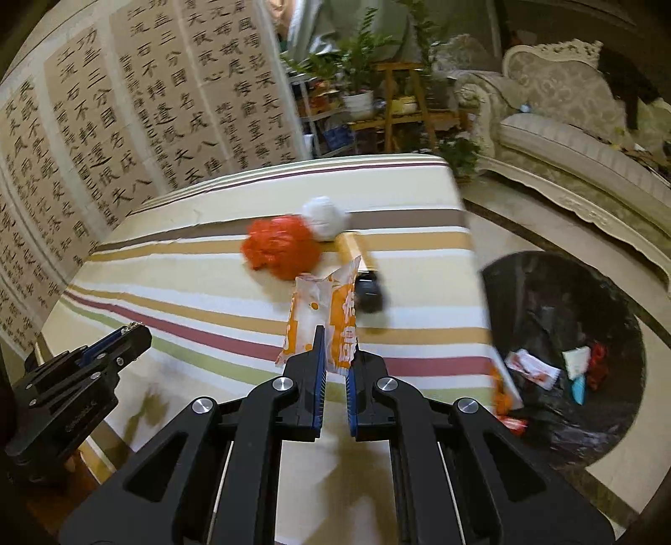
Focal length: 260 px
Depth of the spot at (520, 271) from the viewer? Use cm. Number only. -> 27.1
Please estimate how far the spot at (382, 226) lies from the spot at (273, 125). Use cm. Number only. -> 95.7
So how far away from us is the spot at (521, 366) in this picture? Use cm. Number only. -> 23.8
camera to the spot at (446, 185) distance pls
Use cm. Number only. -> 27.9
Which has the larger distance to the camera, the spot at (273, 125) or the spot at (478, 152)? -> spot at (478, 152)
please estimate depth for the spot at (382, 226)
Use cm. Number only. -> 24.4
